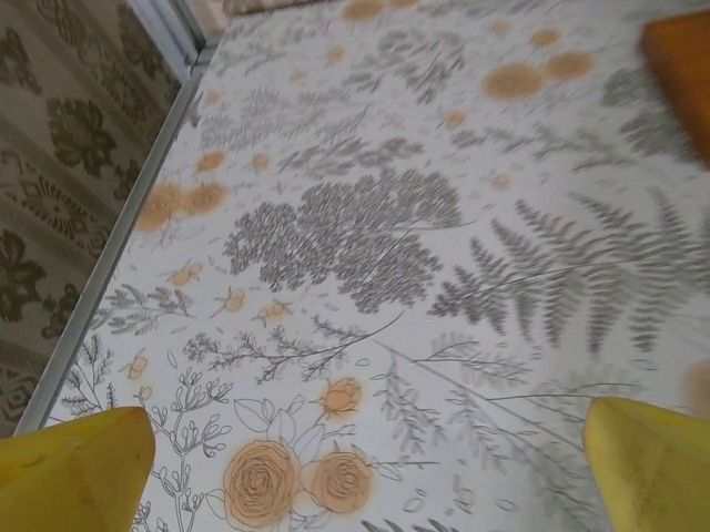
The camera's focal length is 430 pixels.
Report the depth value at the point at (294, 442). (in mm) -> 215
Quick one: depth of the point at (176, 512), in mm? -> 210
Quick one: depth of the point at (468, 384), in mm? -> 211
Please determine whether the point at (672, 247) is closer to the camera than the point at (362, 79). (Y/N) -> Y
